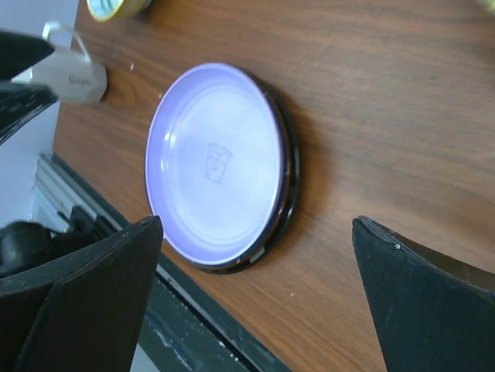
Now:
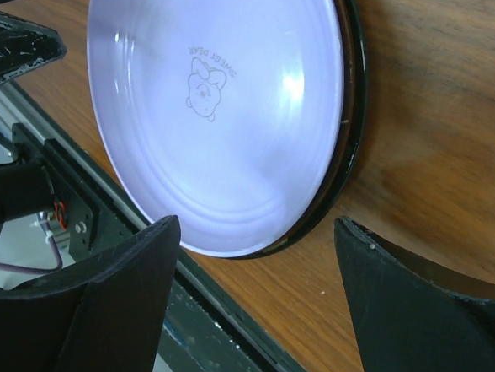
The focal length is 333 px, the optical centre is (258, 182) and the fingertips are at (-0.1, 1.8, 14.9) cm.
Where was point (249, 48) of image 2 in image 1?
[240, 142]
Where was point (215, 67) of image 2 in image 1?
[221, 153]
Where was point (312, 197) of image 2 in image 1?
[272, 213]
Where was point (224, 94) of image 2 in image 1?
[227, 168]
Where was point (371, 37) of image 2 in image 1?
[302, 134]
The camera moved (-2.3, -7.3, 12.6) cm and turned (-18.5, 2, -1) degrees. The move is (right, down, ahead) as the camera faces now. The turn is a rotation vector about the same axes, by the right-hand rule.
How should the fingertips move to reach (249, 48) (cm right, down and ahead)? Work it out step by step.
Same point in image 1: (240, 142)
Lens distortion: small
Corrected for the turn = (240, 142) rotated by (18.5, -2, 1) degrees = (228, 23)
Parallax in y = 23 − 48 = -25 px
Pixels from centre = 23 − 182 = -159 px
Depth = (focal length × move down − pixels from centre × move ahead) / parallax = (333 × (-7.3) − (-159) × 12.6) / (-25) = (-2430.9 − (-2003.4)) / (-25) = -427.5 / (-25) = 17.1 cm
Right of the camera = (x − centre x) × depth / focal length = (249 − 258) × 17.1 / 333 = -0.5 cm
Down from the camera = (y − centre y) × depth / focal length = (48 − 182) × 17.1 / 333 = -6.9 cm
Offset = (right, down, depth) − fingertips = (-0.5, -6.9, 17.1) − (-0.1, 1.8, 14.9) = (-0.4, -8.7, 2.2) cm
Between the fingers? no
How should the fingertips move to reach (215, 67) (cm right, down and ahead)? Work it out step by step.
Same point in image 1: (221, 153)
Lens distortion: small
Corrected for the turn = (221, 153) rotated by (18.5, -2, 1) degrees = (207, 36)
Parallax in y = 36 − 67 = -31 px
Pixels from centre = 36 − 182 = -146 px
Depth = (focal length × move down − pixels from centre × move ahead) / parallax = (333 × (-7.3) − (-146) × 12.6) / (-31) = (-2430.9 − (-1839.6)) / (-31) = -591.3 / (-31) = 19.1 cm
Right of the camera = (x − centre x) × depth / focal length = (215 − 258) × 19.1 / 333 = -2.5 cm
Down from the camera = (y − centre y) × depth / focal length = (67 − 182) × 19.1 / 333 = -6.6 cm
Offset = (right, down, depth) − fingertips = (-2.5, -6.6, 19.1) − (-0.1, 1.8, 14.9) = (-2.4, -8.4, 4.2) cm
Between the fingers? no
